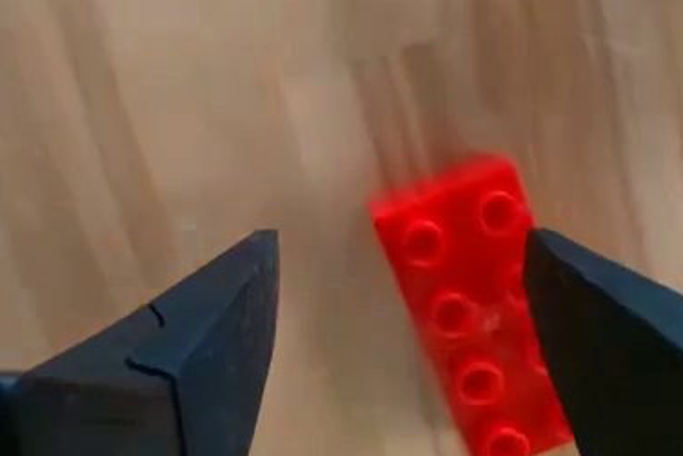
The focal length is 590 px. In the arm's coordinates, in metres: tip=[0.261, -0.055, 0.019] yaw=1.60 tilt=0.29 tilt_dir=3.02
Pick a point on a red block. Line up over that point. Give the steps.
Red block: at (453, 224)
Going straight down, the gripper lands at: (397, 228)
Gap right in the picture: about 0.012 m
Gap up in the picture: about 0.001 m
Picture right, in the arm's axes = (cos(yaw), sin(yaw)) = (cos(1.60), sin(1.60)) = (-0.029, 1.000)
Picture up, in the arm's axes = (-sin(yaw), cos(yaw)) = (-1.000, -0.029)
Move = gap right * picture right + gap up * picture up = 0.012 * (-0.029, 1.000) + 0.001 * (-1.000, -0.029) = (-0.001, 0.012) m
Goal = tip + move = (0.261, -0.055) + (-0.001, 0.012) = (0.260, -0.043) m
Length of the move = sqrt((-0.001)^2 + 0.012^2) = 0.012 m
Lined up before the move (within 0.02 m)? 0.012 < 0.02, so yes
